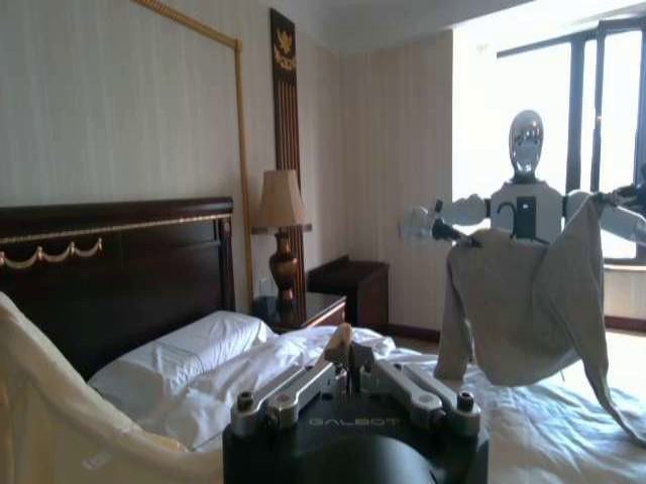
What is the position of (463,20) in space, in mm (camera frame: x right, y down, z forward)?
(1212, -1508, 2904)

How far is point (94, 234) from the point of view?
4.820 ft

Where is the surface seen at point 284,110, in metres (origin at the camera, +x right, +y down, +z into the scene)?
(-0.355, -0.846, 2.707)

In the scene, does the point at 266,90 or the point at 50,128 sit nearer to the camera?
the point at 50,128

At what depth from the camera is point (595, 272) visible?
0.98 metres

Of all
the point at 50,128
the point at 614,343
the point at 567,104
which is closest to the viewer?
the point at 50,128

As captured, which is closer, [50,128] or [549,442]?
[549,442]

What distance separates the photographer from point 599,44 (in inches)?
132.70

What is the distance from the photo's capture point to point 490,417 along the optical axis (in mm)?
1077

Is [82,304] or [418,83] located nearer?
[82,304]

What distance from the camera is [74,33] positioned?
1.43 metres

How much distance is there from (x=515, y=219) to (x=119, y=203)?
71.65 inches

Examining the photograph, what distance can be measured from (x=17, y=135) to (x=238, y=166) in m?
1.18

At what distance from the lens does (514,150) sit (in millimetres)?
1466

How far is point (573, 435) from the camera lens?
98.5 centimetres

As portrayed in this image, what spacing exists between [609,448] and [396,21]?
3.06 metres

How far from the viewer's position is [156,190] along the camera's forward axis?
5.809 ft

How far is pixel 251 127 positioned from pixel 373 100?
1.57m

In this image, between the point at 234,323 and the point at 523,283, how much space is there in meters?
1.37

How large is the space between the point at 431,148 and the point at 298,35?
1499 millimetres

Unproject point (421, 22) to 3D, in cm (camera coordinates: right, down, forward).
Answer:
(88.3, -157.9, 307.1)

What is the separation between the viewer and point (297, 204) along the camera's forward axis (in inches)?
89.95

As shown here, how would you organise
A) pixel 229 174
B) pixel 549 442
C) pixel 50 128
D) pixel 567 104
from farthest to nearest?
1. pixel 567 104
2. pixel 229 174
3. pixel 50 128
4. pixel 549 442
